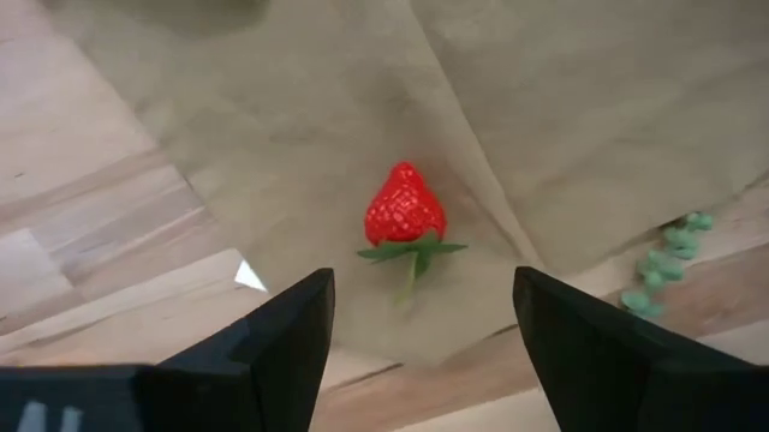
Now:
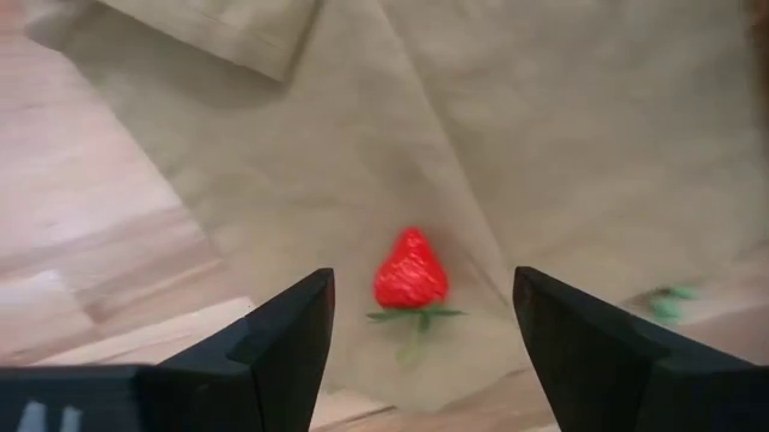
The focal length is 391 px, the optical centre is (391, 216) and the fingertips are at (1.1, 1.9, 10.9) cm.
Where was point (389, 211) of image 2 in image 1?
[378, 142]
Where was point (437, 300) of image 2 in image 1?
[434, 233]
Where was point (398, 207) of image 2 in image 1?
[387, 137]
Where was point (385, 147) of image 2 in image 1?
[371, 71]
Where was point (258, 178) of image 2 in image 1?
[235, 109]
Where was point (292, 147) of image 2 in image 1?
[271, 74]
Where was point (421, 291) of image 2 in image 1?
[415, 222]
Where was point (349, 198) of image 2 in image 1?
[334, 128]
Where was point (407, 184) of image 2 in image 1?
[396, 113]
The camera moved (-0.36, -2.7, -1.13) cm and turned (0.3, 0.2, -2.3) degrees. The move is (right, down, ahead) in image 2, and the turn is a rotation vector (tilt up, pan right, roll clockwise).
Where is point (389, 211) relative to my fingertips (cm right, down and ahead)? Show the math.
In image 1: (378, 142)
Lens distortion: small
Corrected for the turn = (378, 142) rotated by (-0.3, -0.2, 2.3) degrees = (380, 144)
Parallax in y = 144 − 211 = -67 px
Pixels from centre = 144 − 216 = -72 px
Depth = (focal length × move down − pixels from centre × move ahead) ÷ parallax = (391 × (-2.7) − (-72) × (-1.13)) ÷ (-67) = (-1055.7 − 81.36) ÷ (-67) = -1137.06 ÷ (-67) = 17.0 cm
Right of the camera = (x − centre x) × depth ÷ focal length = (389 − 391) × 17.0 ÷ 391 = -0.1 cm
Down from the camera = (y − centre y) × depth ÷ focal length = (211 − 216) × 17.0 ÷ 391 = -0.2 cm
Offset = (right, down, depth) − fingertips = (-0.1, -0.2, 17.0) − (1.1, 1.9, 10.9) = (-1.2, -2.1, 6.1) cm
Between the fingers? no
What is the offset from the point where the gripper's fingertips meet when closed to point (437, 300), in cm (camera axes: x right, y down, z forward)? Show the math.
In image 1: (434, 233)
Lens distortion: small
Corrected for the turn = (434, 233) rotated by (-0.3, -0.2, 2.3) degrees = (432, 237)
Parallax in y = 237 − 300 = -63 px
Pixels from centre = 237 − 216 = 21 px
Depth = (focal length × move down − pixels from centre × move ahead) ÷ parallax = (391 × (-2.7) − 21 × (-1.13)) ÷ (-63) = (-1055.7 − (-23.73)) ÷ (-63) = -1031.97 ÷ (-63) = 16.4 cm
Right of the camera = (x − centre x) × depth ÷ focal length = (437 − 391) × 16.4 ÷ 391 = 1.9 cm
Down from the camera = (y − centre y) × depth ÷ focal length = (300 − 216) × 16.4 ÷ 391 = 3.5 cm
Offset = (right, down, depth) − fingertips = (1.9, 3.5, 16.4) − (1.1, 1.9, 10.9) = (0.8, 1.6, 5.5) cm
Between the fingers? no
